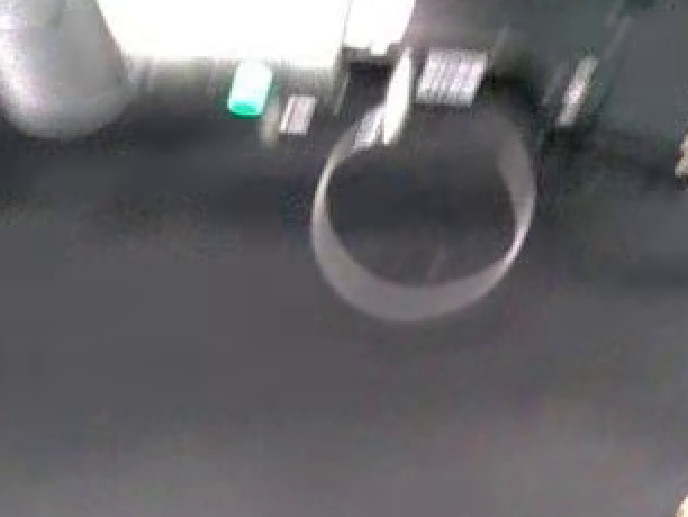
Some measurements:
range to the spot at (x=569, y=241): 412 mm
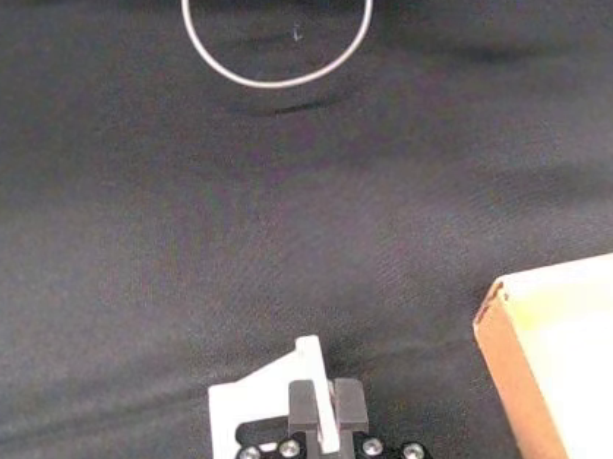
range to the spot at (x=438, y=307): 234 mm
